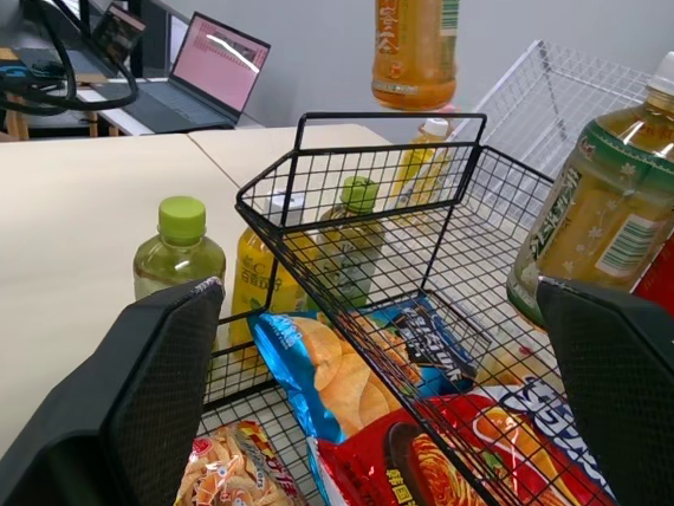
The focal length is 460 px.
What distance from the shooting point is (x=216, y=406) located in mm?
379

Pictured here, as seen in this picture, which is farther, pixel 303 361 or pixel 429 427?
pixel 303 361

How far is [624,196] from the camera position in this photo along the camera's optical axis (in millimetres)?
200

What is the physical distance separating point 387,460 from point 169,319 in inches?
8.74

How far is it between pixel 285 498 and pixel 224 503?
0.036 meters

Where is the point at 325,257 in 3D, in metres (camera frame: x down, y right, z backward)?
(0.004, -0.009, -0.384)

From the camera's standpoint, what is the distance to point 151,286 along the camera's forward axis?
308 millimetres

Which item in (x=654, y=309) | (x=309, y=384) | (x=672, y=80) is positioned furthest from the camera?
(x=309, y=384)

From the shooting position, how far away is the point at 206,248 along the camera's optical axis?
1.071ft

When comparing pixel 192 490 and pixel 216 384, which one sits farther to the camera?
pixel 216 384

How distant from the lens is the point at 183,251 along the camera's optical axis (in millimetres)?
316

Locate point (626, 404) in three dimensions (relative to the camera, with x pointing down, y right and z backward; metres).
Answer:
(0.024, 0.045, -0.071)

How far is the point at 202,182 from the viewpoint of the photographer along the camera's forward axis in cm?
67.0

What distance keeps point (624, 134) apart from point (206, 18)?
128.1 centimetres

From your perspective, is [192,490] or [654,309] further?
[192,490]

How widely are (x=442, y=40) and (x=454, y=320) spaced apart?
0.254 meters

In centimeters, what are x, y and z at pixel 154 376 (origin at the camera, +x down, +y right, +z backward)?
(1.8, -2.6, -6.6)

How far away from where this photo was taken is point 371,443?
0.268m

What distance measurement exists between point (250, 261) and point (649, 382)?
0.306m

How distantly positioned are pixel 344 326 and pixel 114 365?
0.168 meters

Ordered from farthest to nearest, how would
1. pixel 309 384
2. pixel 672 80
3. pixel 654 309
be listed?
pixel 309 384 > pixel 672 80 > pixel 654 309

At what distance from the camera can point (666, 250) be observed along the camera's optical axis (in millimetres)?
205

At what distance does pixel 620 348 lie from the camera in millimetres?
72
